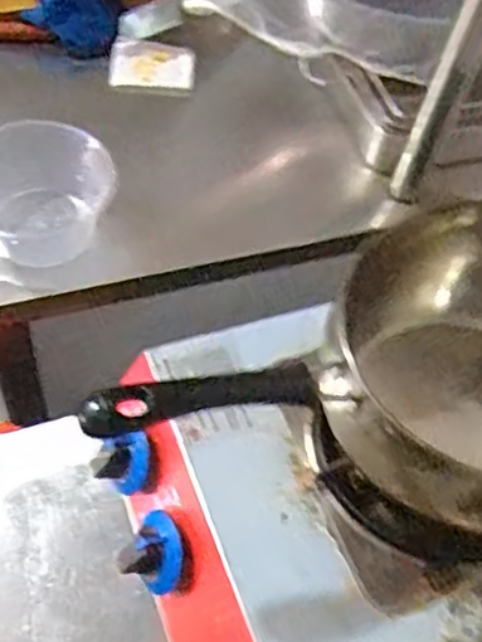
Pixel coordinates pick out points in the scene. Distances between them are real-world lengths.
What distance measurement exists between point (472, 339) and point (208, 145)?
1.981 ft

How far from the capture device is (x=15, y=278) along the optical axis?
0.760 metres

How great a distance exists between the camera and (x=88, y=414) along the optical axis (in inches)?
14.68

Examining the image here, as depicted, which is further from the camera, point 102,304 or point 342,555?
point 102,304

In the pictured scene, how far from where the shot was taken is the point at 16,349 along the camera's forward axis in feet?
2.632

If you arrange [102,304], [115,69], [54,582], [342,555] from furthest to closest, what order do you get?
[115,69]
[102,304]
[54,582]
[342,555]

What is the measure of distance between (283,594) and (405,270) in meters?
0.231

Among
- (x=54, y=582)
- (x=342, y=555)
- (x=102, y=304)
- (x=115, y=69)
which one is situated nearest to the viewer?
(x=342, y=555)

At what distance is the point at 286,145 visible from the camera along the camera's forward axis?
1119 millimetres

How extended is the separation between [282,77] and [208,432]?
0.691 m

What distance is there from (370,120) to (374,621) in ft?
1.984

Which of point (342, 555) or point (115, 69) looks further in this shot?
point (115, 69)

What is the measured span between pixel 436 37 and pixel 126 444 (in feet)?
1.958

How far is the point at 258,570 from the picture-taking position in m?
0.477

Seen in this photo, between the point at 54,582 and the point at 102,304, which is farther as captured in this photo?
the point at 102,304

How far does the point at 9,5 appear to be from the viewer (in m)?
0.952

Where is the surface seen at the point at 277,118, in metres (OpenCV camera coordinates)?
(0.050, -0.292, 1.095)

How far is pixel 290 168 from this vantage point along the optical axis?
3.663 feet

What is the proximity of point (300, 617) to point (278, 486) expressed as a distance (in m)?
0.086

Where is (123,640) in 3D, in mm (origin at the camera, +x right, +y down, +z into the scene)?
(-91, 247, 554)

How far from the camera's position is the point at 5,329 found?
2.538 feet

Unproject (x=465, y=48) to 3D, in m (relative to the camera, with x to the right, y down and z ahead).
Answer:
(0.215, -0.264, 0.753)

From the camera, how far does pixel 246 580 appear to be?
0.472m
